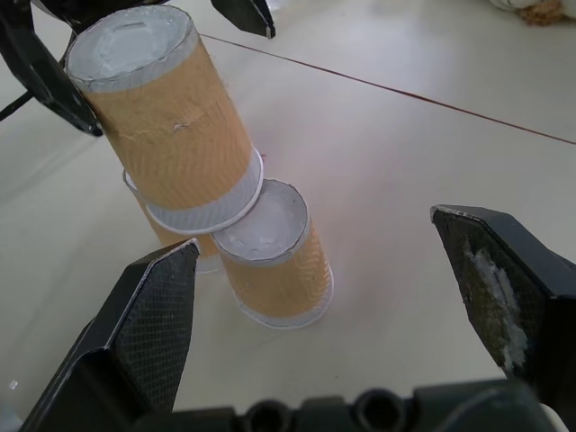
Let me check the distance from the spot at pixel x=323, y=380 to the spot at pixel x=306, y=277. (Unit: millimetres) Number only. 66
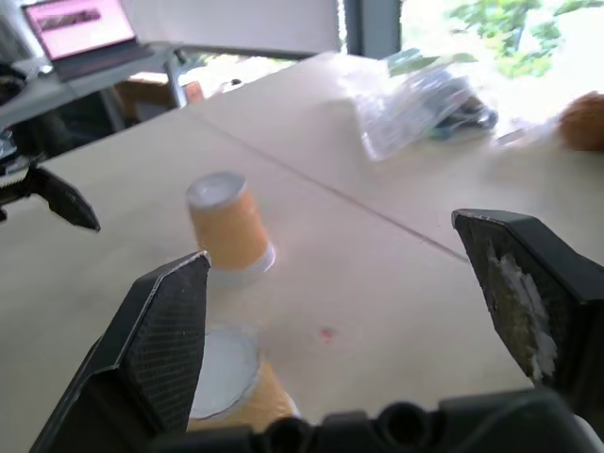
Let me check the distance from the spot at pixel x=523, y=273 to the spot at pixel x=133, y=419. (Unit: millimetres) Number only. 75
